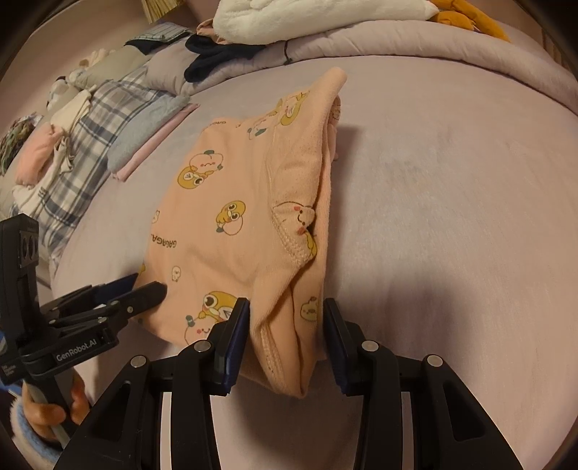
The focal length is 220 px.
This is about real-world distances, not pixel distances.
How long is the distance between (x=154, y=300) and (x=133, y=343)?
6.1 centimetres

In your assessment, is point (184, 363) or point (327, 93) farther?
point (327, 93)

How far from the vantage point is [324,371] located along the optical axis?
0.100 m

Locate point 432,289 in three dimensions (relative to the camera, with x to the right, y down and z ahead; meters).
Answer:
(0.076, 0.021, 0.099)

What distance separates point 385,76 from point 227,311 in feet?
1.158

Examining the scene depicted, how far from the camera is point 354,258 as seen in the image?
12.4cm

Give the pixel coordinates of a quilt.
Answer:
[415,47]

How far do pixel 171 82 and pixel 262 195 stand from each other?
77.5cm

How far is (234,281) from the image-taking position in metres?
0.125

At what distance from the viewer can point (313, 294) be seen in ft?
0.318

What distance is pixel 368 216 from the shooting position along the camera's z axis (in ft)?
0.441

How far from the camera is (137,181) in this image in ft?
1.125

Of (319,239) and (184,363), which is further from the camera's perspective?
(319,239)

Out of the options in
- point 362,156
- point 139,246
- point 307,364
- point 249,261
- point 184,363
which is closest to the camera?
point 184,363

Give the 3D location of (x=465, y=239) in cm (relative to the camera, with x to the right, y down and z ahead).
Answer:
(10.6, -0.6, 10.2)

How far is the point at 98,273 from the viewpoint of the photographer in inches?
9.79

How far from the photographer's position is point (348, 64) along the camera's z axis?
0.294 m
